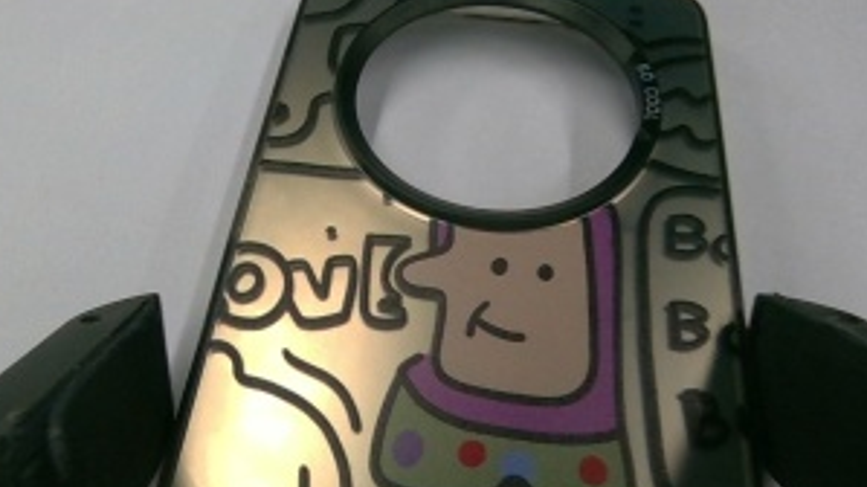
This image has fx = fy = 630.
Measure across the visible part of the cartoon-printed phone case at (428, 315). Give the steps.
Real span ~ 7.8 cm
Edge pixels: (210, 315), (740, 315)
Span in pixels = 740 - 210 = 530 px
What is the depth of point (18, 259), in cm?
11.3
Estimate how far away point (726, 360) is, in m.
0.088
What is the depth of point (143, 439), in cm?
8.1
